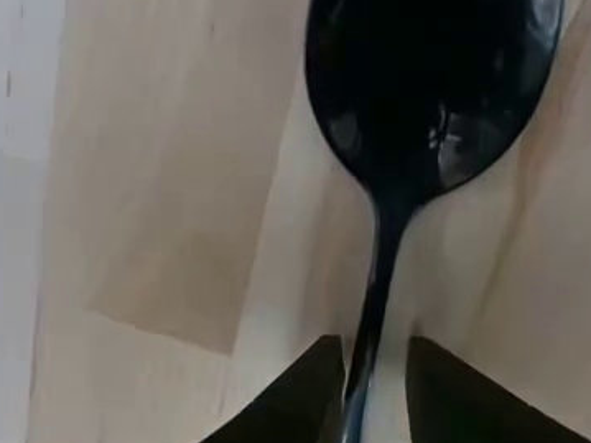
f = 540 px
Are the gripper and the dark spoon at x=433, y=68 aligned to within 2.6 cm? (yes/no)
No.
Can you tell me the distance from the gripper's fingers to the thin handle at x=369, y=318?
0.9 cm.
